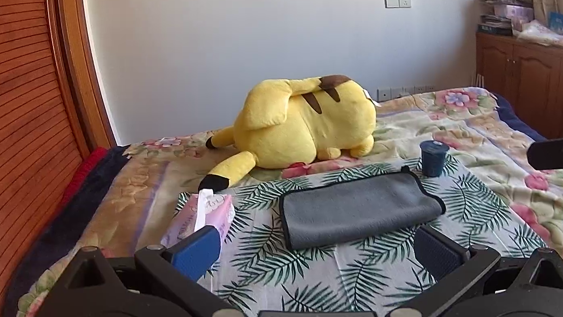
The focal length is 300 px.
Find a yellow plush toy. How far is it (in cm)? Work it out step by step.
Position in the image: (288, 122)
Edge pixels: (270, 80), (291, 164)
Apparent size = sqrt((291 - 270)**2 + (164 - 80)**2) = 87 px
True size ~ 21.6 cm
Distance from the camera = focal length * true size / apparent size = 300 * 21.6 / 87 = 74.5 cm
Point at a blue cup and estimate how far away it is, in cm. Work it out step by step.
Position in the image: (434, 151)
Edge pixels: (434, 140), (434, 177)
Apparent size = 177 - 140 = 37 px
True size ~ 7.9 cm
Distance from the camera = focal length * true size / apparent size = 300 * 7.9 / 37 = 64.1 cm
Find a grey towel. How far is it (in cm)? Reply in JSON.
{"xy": [337, 213], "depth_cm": 53.1}
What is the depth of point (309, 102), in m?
0.755
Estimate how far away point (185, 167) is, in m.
0.790
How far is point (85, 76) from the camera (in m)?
1.308
